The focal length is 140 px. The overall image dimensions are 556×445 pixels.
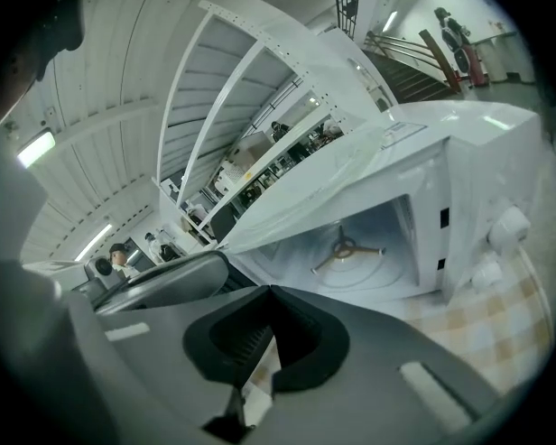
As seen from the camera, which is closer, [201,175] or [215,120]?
[215,120]

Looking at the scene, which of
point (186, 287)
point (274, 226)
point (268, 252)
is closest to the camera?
point (186, 287)

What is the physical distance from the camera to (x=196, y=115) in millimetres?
983

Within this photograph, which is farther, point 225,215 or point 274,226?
point 225,215

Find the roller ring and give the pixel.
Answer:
[346,252]

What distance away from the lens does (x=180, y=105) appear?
716mm

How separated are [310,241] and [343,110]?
0.520 metres

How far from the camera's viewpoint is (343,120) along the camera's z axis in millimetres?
437

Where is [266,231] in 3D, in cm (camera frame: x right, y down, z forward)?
(-1.4, 1.1, 16.8)

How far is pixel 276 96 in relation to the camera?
2.878 ft

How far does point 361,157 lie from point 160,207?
564.0 cm

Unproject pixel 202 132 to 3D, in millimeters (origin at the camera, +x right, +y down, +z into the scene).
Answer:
(-484, -583, 711)

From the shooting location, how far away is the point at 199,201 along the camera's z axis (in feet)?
15.449

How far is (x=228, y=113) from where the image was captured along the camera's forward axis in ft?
2.402

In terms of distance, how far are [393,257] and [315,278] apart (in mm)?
179

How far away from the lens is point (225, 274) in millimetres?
96

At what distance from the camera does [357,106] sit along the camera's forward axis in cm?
60.0

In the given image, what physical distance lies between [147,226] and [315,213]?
5.539 m
